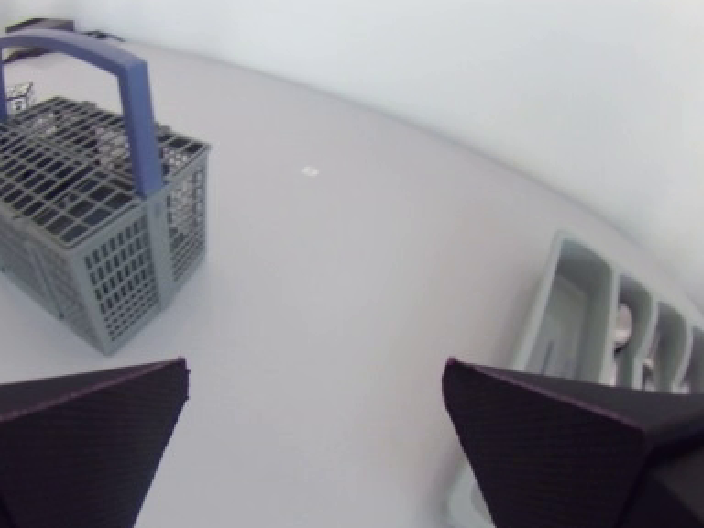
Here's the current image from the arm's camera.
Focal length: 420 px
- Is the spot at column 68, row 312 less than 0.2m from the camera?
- no
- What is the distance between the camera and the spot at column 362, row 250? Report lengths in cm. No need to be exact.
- around 44cm
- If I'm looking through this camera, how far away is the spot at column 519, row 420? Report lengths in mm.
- around 70mm
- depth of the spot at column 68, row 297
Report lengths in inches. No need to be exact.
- around 9in
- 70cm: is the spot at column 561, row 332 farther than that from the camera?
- no
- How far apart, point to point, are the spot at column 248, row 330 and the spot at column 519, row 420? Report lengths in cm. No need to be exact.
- around 29cm
